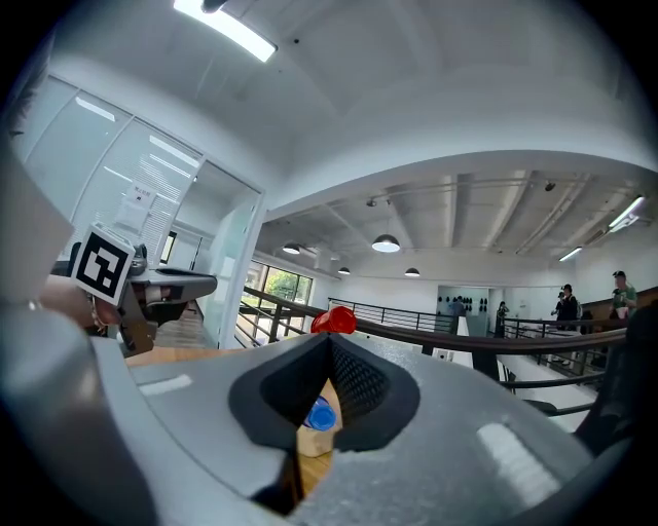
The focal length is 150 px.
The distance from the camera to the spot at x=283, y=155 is 7.4 feet.
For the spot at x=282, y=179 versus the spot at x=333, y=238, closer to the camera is the spot at x=282, y=179.
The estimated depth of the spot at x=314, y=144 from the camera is 6.7 feet.
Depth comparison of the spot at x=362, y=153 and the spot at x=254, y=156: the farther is the spot at x=254, y=156.
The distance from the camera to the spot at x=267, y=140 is 6.6 feet.
